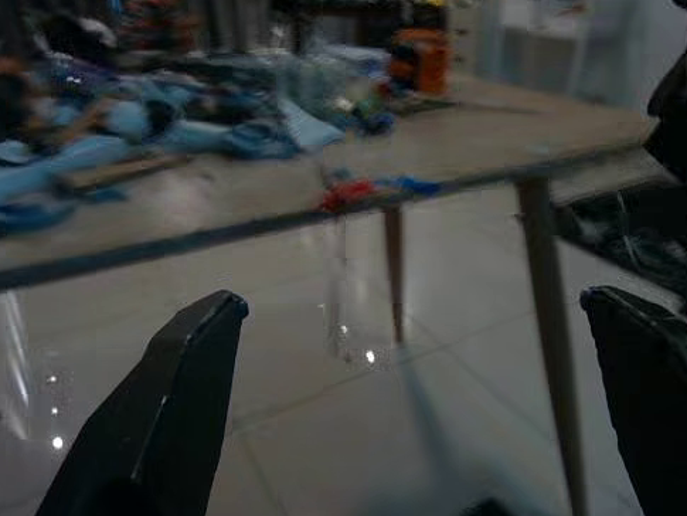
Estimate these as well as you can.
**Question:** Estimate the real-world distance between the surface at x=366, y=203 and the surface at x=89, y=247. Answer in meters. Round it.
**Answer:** Just about 0.23 meters.

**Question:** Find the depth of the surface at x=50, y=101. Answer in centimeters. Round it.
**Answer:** Somewhere near 79 centimeters.

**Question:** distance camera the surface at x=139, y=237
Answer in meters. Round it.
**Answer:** It's roughly 0.44 meters from the lens.

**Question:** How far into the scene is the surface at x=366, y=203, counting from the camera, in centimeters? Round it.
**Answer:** It's 52 centimeters away.

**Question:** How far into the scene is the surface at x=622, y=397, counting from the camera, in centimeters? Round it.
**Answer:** Around 9 centimeters.

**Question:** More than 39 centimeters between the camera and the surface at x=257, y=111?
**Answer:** Yep

